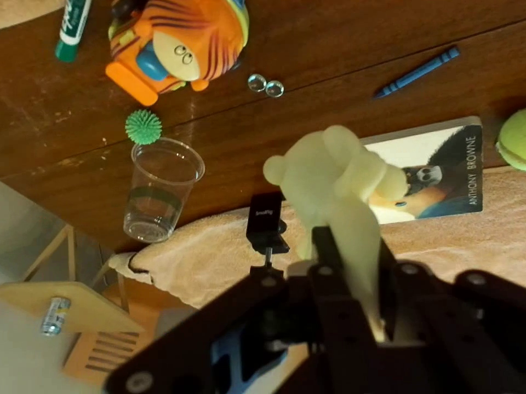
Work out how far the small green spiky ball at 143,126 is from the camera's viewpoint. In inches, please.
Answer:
About 17.3 in.
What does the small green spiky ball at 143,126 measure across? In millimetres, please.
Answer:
About 39 mm.
